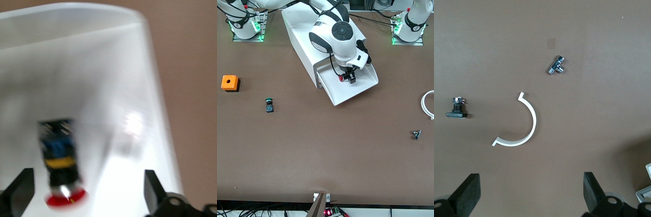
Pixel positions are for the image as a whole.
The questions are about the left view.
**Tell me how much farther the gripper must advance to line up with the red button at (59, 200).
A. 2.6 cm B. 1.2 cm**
A

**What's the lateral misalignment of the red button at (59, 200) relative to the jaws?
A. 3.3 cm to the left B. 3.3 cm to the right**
A

